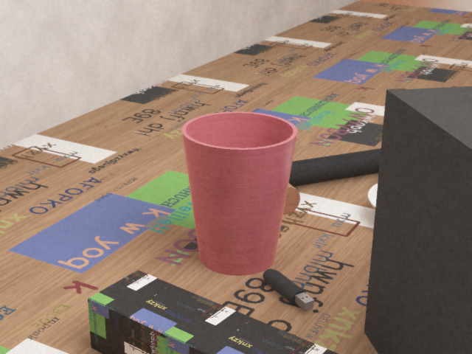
Q1. Is the surface at [405, 277] at a shallower depth than the cup at pixel [238, 187]? Write 1 for yes and 0 for no.
A1. 1

Q2. Estimate depth: the plug at pixel [287, 289]. Tell me briefly.
A2. About 547 millimetres from the camera.

Q3. Find the distance between the cup at pixel [238, 187] and the plug at pixel [287, 289]. Tell me briefly.
A3. Best guess: 81 millimetres.

